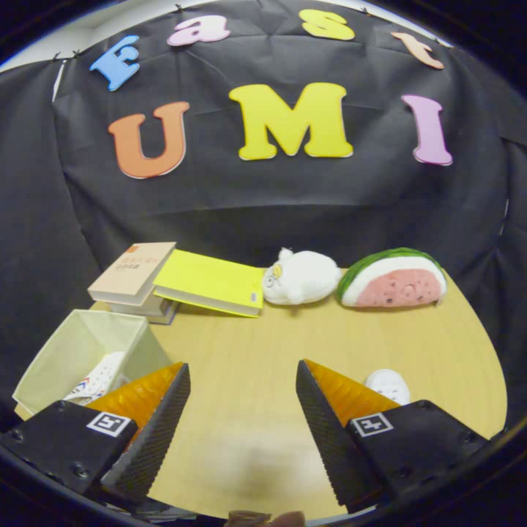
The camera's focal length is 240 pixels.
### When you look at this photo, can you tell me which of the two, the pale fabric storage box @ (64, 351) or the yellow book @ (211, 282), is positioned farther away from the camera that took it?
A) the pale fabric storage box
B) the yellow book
B) the yellow book

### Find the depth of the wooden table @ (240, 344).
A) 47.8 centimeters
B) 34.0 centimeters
A) 47.8 centimeters

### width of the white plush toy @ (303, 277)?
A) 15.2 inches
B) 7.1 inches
B) 7.1 inches

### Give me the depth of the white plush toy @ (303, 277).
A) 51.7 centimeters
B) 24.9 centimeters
A) 51.7 centimeters

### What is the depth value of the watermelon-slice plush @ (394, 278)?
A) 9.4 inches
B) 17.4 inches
B) 17.4 inches

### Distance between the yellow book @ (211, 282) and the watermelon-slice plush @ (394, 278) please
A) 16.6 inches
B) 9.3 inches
A) 16.6 inches

